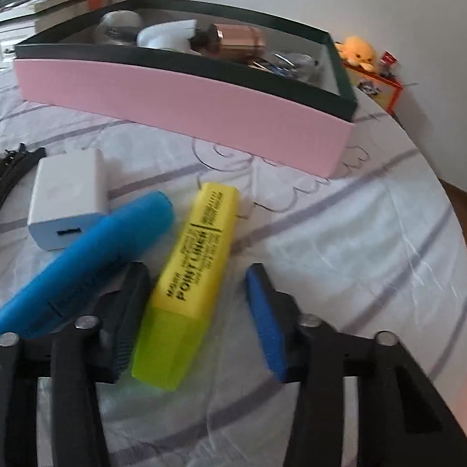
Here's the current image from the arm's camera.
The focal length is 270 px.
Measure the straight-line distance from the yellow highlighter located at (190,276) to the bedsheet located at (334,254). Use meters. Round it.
0.08 m or so.
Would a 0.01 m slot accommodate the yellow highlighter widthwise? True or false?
false
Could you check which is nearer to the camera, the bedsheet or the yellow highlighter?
The yellow highlighter is nearer the lens.
